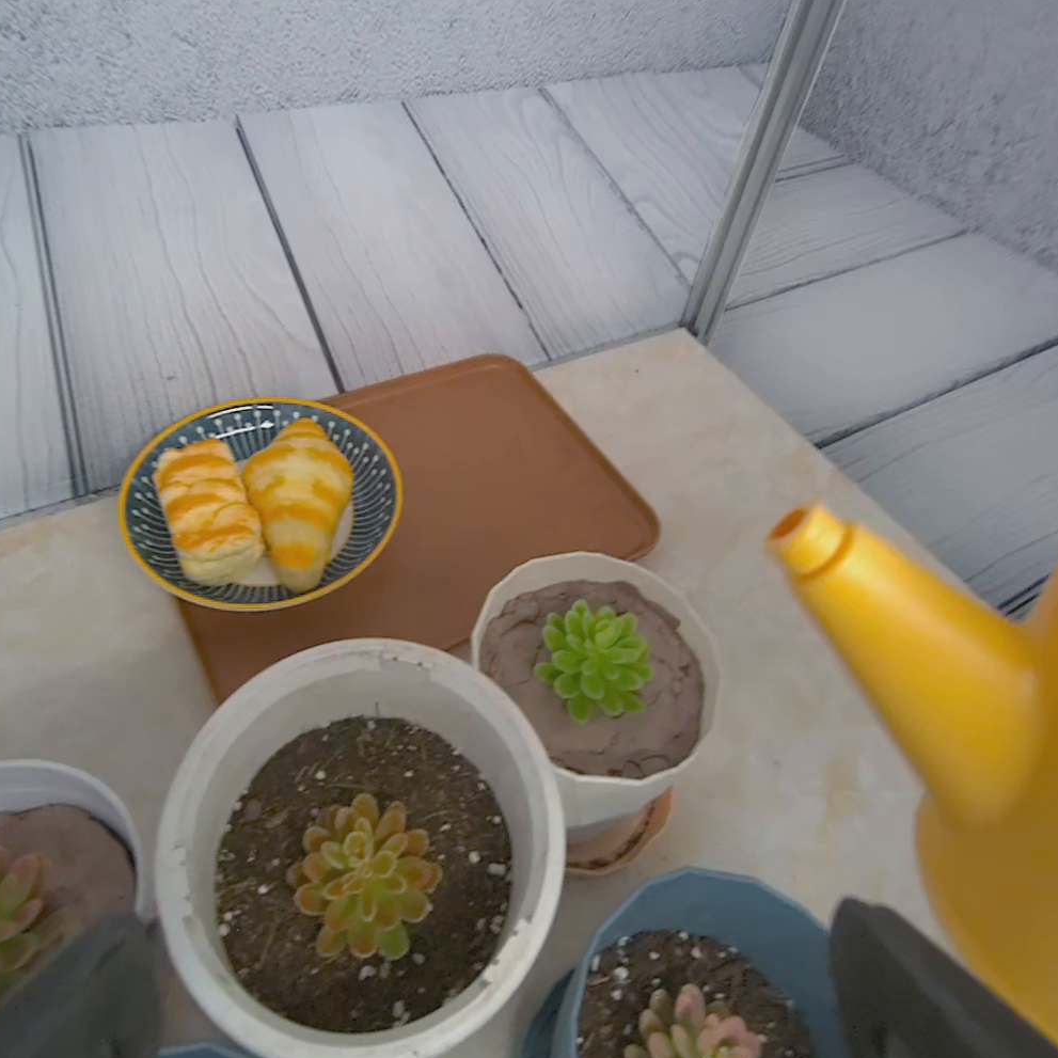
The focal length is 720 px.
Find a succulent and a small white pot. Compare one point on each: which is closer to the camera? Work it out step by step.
Succulent: pixel (363, 880), depth ≈ 30.4 cm
Small white pot: pixel (614, 794), depth ≈ 35.0 cm
Depths: 30.4 < 35.0
Closer: succulent
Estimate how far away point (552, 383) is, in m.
0.731
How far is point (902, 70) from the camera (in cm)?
65.1
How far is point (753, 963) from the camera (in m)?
0.341
